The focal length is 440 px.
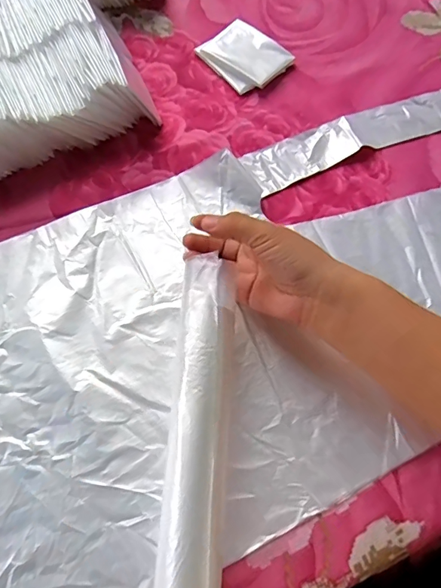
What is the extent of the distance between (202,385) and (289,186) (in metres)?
0.22

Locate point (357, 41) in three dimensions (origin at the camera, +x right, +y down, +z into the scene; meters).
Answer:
(0.154, -0.284, 0.490)

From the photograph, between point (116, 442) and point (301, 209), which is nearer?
point (116, 442)

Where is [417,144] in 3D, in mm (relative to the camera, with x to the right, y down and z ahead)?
(198, -150, 437)

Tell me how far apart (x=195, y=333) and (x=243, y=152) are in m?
0.21

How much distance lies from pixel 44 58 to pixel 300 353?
0.35 metres

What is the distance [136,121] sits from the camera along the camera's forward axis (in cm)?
44.0

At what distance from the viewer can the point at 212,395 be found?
0.29 metres

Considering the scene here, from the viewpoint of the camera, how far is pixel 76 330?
1.160 ft

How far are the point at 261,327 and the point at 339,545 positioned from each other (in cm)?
16.6

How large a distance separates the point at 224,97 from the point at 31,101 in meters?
0.19

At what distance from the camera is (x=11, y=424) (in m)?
0.33

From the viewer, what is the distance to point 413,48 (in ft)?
1.60

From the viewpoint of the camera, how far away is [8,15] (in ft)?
1.39

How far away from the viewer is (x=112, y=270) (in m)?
0.38

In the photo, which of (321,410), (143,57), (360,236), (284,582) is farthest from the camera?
(143,57)

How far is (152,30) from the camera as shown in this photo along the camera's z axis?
0.49 m

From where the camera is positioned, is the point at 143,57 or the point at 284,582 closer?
the point at 284,582

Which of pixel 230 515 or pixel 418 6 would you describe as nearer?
pixel 230 515

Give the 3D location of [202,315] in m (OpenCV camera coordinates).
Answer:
(-0.013, 0.015, 0.307)

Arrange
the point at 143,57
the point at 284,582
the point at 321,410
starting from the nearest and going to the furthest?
1. the point at 284,582
2. the point at 321,410
3. the point at 143,57

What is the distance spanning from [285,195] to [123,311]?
185 mm

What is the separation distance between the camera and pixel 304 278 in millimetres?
303
